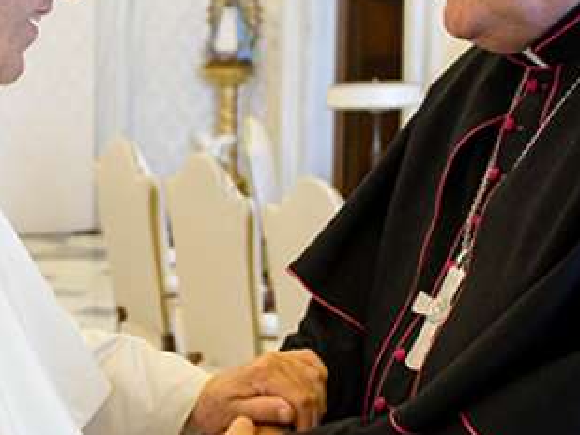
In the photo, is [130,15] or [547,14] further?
[130,15]

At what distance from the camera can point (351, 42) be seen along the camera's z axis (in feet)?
29.5

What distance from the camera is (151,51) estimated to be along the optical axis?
9.54 metres

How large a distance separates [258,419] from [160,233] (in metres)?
2.77

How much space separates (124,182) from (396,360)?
3.10m

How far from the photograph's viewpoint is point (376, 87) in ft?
23.8

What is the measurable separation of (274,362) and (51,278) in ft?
20.2

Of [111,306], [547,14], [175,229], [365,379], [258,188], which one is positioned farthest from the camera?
[111,306]

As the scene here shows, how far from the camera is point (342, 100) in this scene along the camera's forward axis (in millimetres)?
7389

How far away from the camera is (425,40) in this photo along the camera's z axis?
7.61 m

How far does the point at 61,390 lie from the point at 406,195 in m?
0.60

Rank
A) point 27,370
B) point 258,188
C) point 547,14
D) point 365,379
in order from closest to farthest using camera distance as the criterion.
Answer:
point 27,370 → point 547,14 → point 365,379 → point 258,188

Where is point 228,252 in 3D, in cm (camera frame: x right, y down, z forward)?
(-19, 11, 411)

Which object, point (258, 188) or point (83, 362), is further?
point (258, 188)

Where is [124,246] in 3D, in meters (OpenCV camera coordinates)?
(-0.63, 0.11, 4.98)

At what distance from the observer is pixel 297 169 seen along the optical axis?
29.9ft

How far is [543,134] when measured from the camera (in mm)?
1727

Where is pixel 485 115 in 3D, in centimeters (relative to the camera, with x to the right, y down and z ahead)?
(29, -15, 194)

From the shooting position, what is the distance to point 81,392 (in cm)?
183

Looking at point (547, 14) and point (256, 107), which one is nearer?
point (547, 14)

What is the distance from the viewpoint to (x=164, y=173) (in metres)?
9.77

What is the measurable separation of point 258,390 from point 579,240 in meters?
0.68

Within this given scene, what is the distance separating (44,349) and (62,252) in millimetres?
7270
